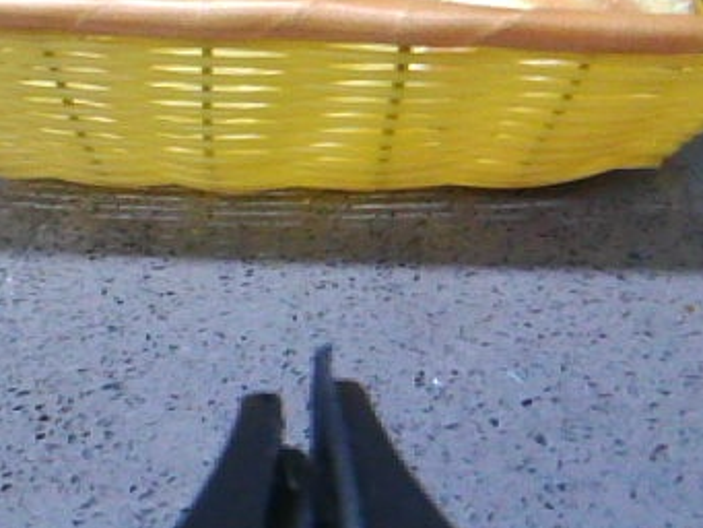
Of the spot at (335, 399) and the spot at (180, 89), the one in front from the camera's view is the spot at (335, 399).
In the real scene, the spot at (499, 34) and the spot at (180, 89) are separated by 3.0 inches, point to point.
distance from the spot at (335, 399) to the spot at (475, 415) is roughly 4.8 inches
